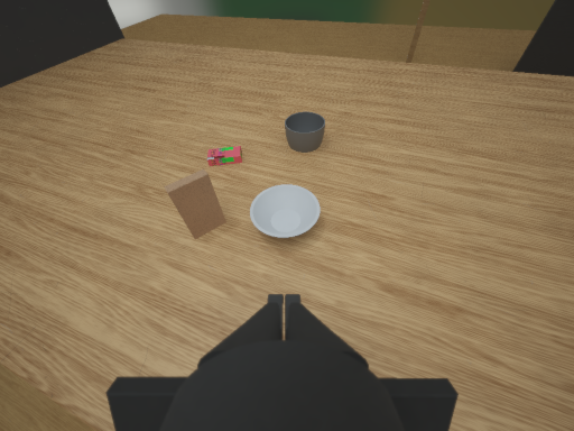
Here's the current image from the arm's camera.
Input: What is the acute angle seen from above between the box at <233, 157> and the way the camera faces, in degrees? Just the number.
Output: 86
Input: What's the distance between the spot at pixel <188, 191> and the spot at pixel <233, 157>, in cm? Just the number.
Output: 16
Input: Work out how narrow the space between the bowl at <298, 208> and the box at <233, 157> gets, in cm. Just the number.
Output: 11
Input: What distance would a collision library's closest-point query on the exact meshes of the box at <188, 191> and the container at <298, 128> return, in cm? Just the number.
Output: 18
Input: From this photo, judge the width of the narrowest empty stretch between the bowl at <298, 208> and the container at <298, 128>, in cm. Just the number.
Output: 11
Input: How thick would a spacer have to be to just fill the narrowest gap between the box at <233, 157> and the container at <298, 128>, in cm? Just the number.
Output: 8
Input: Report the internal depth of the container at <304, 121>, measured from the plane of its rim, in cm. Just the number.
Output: 4
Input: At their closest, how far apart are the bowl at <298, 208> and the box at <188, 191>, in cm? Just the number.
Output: 4
